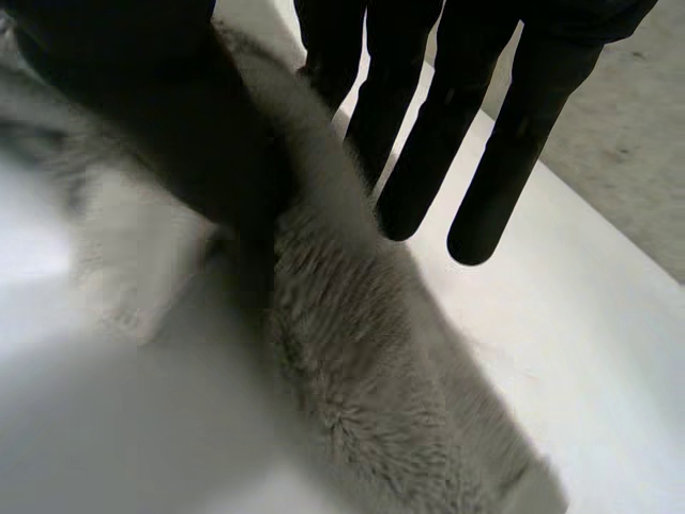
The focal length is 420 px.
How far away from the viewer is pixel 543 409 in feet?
0.655

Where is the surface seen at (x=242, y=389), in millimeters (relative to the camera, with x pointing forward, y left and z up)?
(136, 31, -44)

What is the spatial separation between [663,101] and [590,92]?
3.29 inches

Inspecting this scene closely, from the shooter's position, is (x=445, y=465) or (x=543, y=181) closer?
(x=445, y=465)

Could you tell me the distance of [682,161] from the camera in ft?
1.743

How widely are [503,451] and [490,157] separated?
0.113m

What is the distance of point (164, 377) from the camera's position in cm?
12.8

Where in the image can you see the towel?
(364, 354)

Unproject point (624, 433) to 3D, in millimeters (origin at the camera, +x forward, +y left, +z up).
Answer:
(222, -152, -95)

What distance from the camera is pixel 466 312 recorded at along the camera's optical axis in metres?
0.225

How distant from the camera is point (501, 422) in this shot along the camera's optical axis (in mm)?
173

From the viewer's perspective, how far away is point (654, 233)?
1.859 feet

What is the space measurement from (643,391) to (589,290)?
0.312ft

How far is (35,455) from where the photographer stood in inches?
4.08

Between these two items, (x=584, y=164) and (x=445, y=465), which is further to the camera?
(x=584, y=164)

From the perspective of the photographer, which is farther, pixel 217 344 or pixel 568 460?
pixel 568 460

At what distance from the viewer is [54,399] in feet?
0.368
